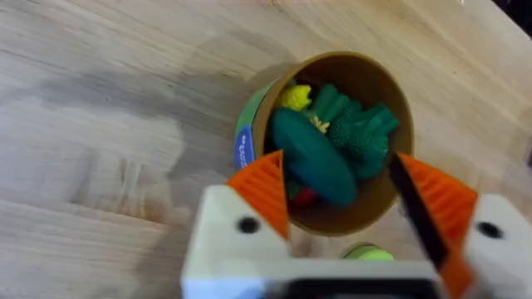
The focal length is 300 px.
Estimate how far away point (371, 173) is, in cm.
25.2
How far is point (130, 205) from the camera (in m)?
0.26
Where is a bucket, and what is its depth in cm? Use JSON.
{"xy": [391, 91], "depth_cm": 24.3}
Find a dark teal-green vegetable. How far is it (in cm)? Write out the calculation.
Location: (312, 158)
Opposite edges: (273, 116), (349, 203)
Span in pixels = √((349 - 273)² + (203 - 116)²) = 116 px
Real span ≈ 8.5 cm
Depth = focal length × real span / span in pixels = 300 × 8.5 / 116 = 22.0 cm
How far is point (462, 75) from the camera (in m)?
0.42
